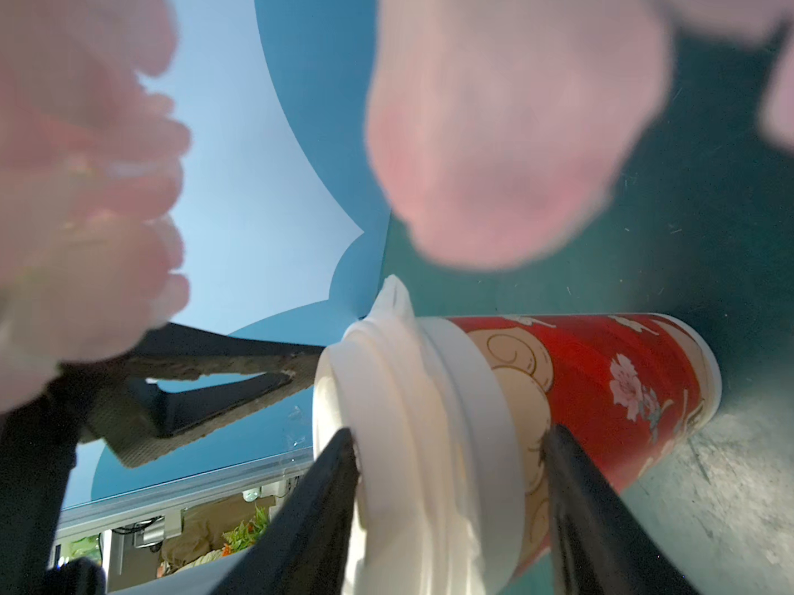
[request] how far the red cup at pixel x=614, y=376 from gripper fingers
[reply] Estimated at 67 millimetres.
